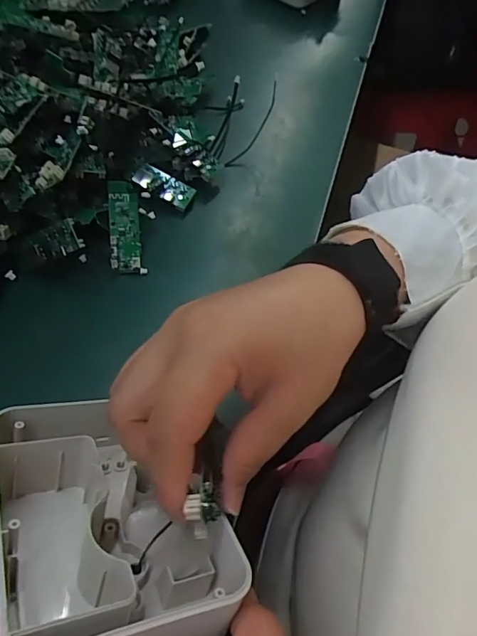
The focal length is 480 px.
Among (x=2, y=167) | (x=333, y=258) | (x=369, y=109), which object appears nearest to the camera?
(x=333, y=258)

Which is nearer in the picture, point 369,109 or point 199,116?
point 199,116

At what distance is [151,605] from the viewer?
222mm

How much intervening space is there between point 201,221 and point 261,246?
0.058m

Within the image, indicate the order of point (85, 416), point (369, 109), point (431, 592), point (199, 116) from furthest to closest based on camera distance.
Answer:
point (369, 109) > point (199, 116) > point (85, 416) > point (431, 592)

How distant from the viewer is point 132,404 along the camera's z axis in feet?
0.668

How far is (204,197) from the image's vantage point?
0.440m

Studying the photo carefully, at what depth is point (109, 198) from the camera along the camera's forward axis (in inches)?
15.05

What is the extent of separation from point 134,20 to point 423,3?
52.4cm

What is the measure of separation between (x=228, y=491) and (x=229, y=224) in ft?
0.862

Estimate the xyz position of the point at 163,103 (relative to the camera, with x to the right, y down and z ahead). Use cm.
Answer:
(-7.2, -20.6, 46.6)

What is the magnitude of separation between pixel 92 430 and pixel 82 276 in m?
0.155

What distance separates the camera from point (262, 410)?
215 millimetres

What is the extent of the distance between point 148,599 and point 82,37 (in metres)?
0.464

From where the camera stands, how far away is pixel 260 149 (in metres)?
0.463

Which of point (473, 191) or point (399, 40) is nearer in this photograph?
point (473, 191)

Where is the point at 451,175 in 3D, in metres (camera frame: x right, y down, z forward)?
(0.118, -0.080, 0.270)

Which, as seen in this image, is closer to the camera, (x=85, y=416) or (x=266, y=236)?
(x=85, y=416)

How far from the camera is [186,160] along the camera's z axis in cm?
42.9

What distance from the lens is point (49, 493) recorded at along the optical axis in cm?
25.7

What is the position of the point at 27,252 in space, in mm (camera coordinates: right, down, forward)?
(-158, -49, 362)

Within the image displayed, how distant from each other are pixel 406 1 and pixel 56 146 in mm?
705

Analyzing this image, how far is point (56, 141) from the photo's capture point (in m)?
0.377
